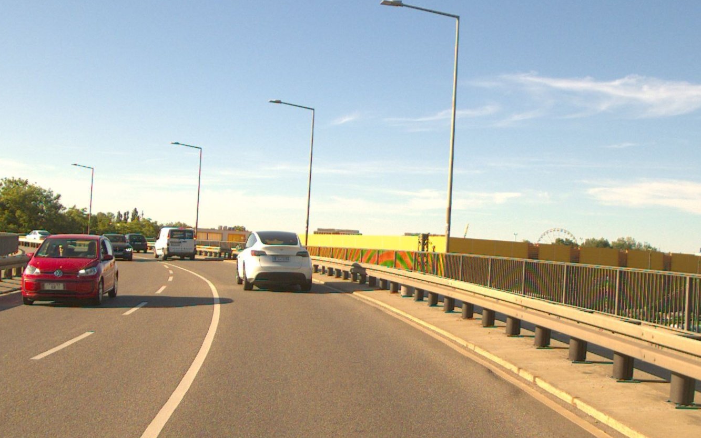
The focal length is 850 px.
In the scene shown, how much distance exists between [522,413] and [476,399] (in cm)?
82

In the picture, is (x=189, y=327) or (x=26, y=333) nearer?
(x=26, y=333)

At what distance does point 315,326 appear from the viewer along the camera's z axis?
1389 centimetres

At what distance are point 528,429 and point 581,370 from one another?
266 cm

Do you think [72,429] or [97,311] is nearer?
[72,429]

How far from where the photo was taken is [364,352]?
1098cm

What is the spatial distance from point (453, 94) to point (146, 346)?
1871 cm

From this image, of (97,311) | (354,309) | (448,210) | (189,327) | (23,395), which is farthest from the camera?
(448,210)

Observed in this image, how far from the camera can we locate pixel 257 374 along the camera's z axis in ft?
30.5

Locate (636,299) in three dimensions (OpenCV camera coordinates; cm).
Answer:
(502, 135, 1496)

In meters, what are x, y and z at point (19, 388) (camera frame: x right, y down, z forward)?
(-3.20, 1.56, 8.13)

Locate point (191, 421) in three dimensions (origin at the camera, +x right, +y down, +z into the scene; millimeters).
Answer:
(-1279, 1551, 6778)

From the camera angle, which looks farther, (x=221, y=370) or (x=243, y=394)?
(x=221, y=370)

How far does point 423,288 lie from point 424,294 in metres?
0.15

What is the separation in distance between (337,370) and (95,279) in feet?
35.2

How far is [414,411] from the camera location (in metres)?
7.35

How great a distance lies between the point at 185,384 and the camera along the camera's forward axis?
332 inches

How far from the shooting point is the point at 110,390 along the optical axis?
320 inches

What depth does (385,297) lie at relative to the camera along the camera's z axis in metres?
19.7

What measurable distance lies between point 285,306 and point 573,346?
8.18 m

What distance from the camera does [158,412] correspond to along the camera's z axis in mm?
7084

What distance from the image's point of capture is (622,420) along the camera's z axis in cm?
701

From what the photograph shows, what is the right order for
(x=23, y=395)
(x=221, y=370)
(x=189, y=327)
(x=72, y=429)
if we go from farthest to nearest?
(x=189, y=327) > (x=221, y=370) > (x=23, y=395) > (x=72, y=429)
